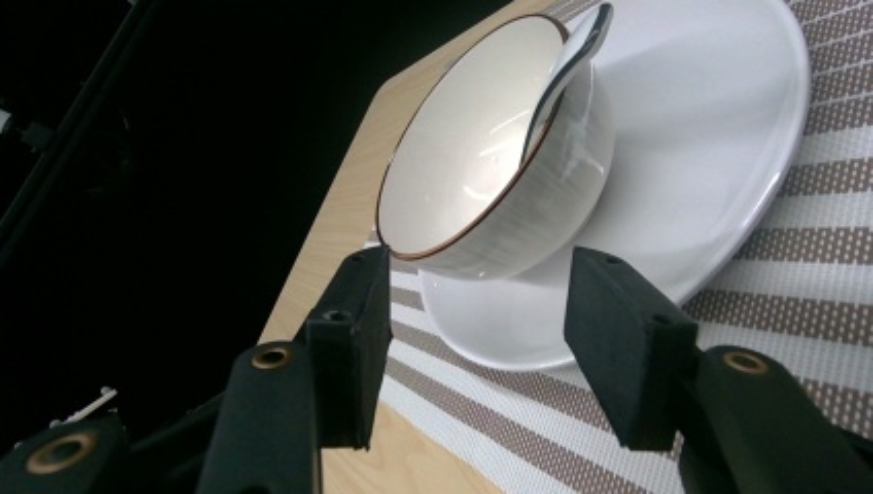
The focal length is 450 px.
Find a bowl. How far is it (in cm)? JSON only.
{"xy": [519, 200], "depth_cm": 14.5}
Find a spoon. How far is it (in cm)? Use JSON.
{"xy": [583, 44], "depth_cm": 11.1}
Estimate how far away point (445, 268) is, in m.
0.17
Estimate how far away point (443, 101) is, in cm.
23.0
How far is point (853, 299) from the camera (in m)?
0.12
